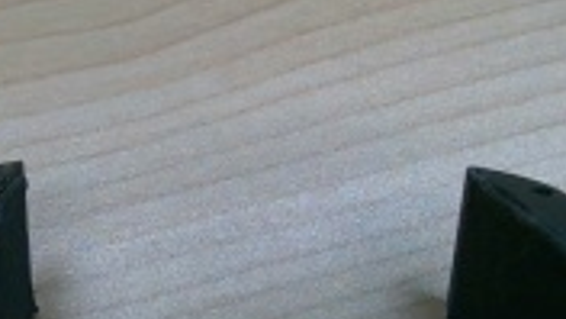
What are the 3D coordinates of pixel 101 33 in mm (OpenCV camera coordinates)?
(-35, -24, 129)

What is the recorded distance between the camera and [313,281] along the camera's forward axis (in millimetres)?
110

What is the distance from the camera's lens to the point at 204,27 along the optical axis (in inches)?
5.26

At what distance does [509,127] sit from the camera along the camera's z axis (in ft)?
0.432

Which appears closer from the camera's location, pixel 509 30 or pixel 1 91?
pixel 1 91

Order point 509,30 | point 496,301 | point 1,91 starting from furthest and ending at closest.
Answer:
point 509,30 > point 1,91 > point 496,301

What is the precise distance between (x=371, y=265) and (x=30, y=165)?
5.8cm

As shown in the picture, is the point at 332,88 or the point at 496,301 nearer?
the point at 496,301

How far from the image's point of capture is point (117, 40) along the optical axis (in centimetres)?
12.9

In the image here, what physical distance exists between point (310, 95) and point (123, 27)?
0.123ft

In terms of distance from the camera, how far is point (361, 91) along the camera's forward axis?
13.1 centimetres

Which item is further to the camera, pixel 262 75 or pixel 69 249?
pixel 262 75

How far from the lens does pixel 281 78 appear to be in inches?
5.11

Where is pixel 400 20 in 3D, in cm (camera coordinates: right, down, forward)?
(2.2, -2.7, 14.1)

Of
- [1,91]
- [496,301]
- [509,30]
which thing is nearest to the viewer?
[496,301]

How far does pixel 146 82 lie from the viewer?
0.410 ft

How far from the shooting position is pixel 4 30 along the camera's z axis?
0.126 metres

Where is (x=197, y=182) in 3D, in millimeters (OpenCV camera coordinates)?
(-15, 4, 116)

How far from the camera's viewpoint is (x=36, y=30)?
0.127m

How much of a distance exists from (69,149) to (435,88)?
0.067 meters

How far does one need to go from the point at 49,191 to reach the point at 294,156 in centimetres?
4.2
